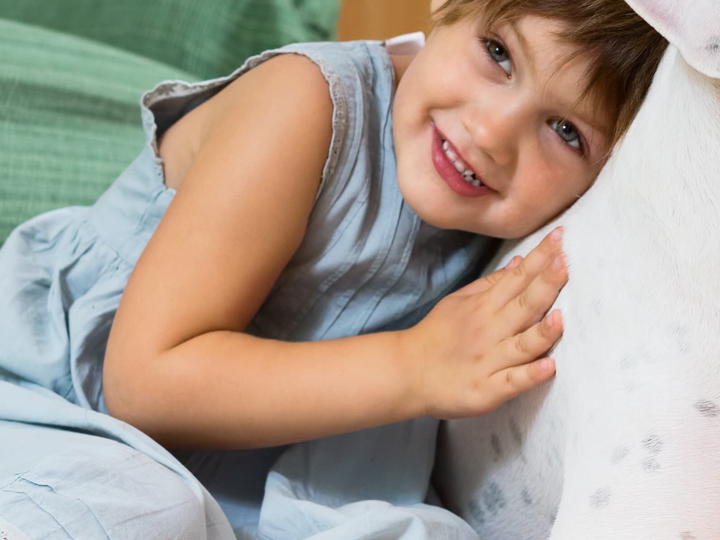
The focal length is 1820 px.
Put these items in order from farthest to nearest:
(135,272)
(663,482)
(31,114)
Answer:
(31,114) → (135,272) → (663,482)

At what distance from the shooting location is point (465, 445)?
1325 millimetres

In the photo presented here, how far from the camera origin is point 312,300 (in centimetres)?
139

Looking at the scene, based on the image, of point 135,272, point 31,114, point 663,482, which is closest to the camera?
point 663,482

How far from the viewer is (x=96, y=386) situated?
4.47ft

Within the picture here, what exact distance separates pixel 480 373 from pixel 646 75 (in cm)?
28

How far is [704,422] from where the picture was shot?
104 centimetres

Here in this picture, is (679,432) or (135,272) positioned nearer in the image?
(679,432)

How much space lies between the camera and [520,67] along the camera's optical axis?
1.31 meters

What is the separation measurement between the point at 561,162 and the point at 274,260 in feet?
0.71

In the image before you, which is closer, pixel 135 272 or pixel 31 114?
pixel 135 272

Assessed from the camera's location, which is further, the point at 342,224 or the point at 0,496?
the point at 342,224

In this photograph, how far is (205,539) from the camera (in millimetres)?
1203

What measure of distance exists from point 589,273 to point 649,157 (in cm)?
8

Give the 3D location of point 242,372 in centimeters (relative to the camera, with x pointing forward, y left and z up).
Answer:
(124, 8, -7)

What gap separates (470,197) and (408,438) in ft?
0.60

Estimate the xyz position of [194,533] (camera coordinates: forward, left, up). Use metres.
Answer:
(1.19, 0.11, -0.17)

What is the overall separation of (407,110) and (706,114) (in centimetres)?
31

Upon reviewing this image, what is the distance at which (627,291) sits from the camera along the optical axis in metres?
1.12

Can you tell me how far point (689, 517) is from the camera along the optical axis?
1.03 meters

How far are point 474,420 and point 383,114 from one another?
0.26 metres

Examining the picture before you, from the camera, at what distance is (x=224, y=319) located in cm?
129

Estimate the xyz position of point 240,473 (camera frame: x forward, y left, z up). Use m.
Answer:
(1.39, 0.09, -0.15)
